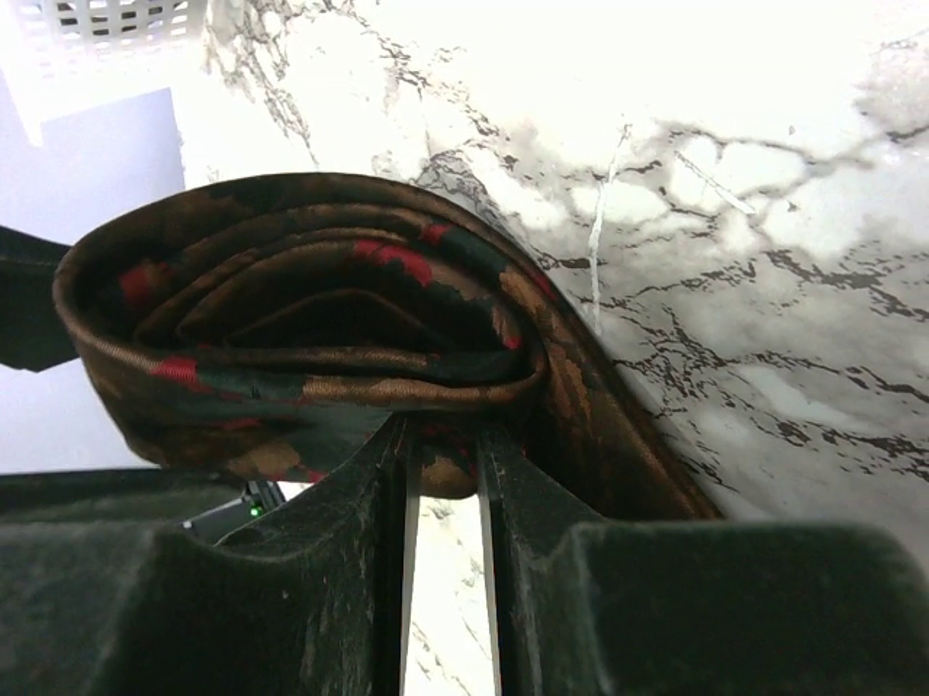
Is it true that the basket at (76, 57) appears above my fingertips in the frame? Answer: Yes.
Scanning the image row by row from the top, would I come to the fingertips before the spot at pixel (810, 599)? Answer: Yes.
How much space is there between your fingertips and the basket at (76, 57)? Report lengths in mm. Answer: The basket at (76, 57) sits 312 mm from the gripper's fingertips.
